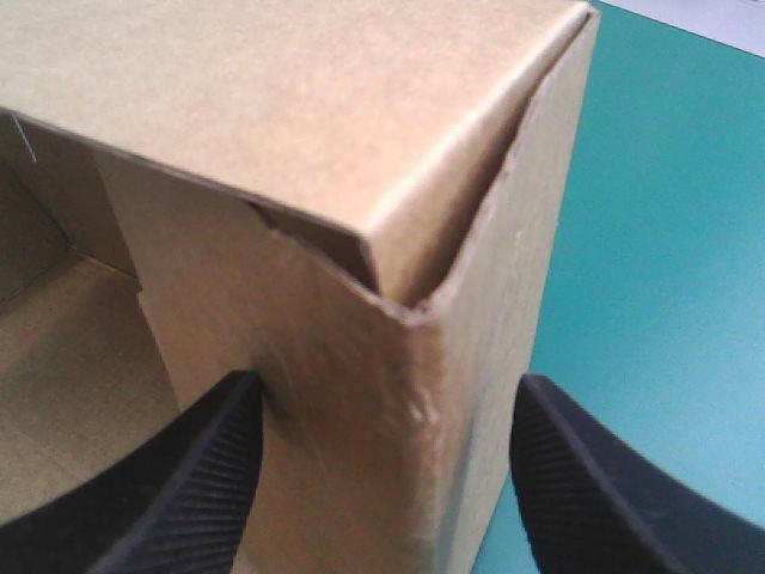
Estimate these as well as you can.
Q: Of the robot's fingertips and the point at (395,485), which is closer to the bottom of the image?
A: the point at (395,485)
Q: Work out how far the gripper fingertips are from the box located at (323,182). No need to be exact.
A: 6 centimeters
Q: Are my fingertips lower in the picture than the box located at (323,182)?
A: yes
